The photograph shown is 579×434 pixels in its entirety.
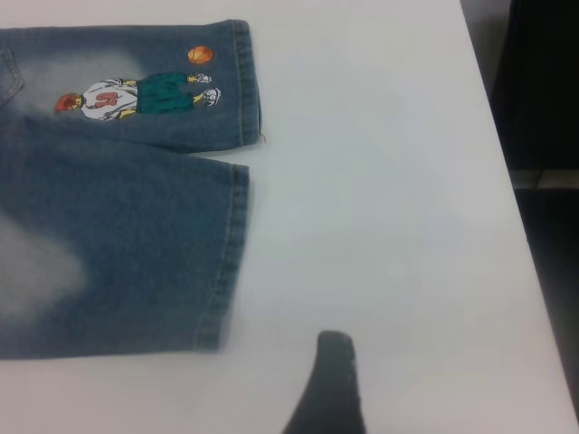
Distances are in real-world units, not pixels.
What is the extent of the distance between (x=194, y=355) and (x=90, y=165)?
0.21 m

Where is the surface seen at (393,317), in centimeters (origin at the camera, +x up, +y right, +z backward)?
(-7.4, 8.4, -42.4)

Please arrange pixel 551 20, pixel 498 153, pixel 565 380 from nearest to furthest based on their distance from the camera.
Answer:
1. pixel 565 380
2. pixel 498 153
3. pixel 551 20

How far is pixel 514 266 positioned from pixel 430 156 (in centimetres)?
12.6

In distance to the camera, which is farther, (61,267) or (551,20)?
(551,20)

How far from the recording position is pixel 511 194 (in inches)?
18.87

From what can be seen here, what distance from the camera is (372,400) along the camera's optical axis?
392 mm

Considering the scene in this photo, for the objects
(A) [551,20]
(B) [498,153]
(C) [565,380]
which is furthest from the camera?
(A) [551,20]

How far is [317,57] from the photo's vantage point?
0.59m

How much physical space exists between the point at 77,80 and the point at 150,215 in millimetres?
208

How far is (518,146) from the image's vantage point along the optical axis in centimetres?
83.9

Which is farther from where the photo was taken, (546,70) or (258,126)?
(546,70)

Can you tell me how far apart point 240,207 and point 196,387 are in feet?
0.51

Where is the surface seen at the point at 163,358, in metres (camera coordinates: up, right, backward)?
(-0.103, -0.091, -0.417)

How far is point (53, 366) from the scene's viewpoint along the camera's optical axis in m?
0.42

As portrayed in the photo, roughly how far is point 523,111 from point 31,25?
64.8 cm

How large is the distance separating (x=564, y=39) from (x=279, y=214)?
45.3 centimetres

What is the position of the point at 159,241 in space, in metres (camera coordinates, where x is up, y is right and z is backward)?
(-0.017, -0.106, -0.470)

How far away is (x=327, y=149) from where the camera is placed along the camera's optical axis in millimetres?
518

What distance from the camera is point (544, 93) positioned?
74.7 centimetres

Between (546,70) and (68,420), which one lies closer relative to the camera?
(68,420)

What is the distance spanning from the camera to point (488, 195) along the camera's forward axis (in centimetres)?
48.1

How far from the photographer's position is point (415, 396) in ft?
1.28
